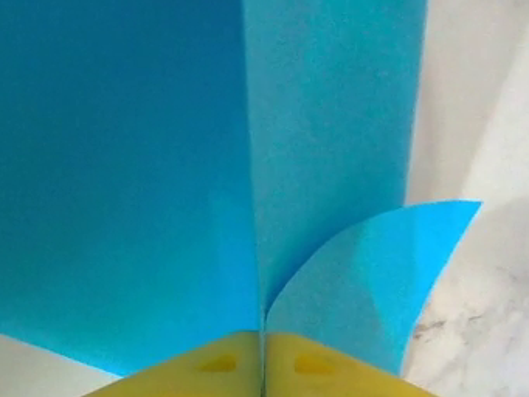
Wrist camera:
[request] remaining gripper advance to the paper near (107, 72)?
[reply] The gripper's remaining advance to be level with the paper near (107, 72) is 0.012 m.
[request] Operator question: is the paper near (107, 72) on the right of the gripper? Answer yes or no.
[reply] No.
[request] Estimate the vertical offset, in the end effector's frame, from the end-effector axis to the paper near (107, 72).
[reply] For the arm to point straight at the paper near (107, 72), its up/down shift in the end effector's frame is 0.044 m up.
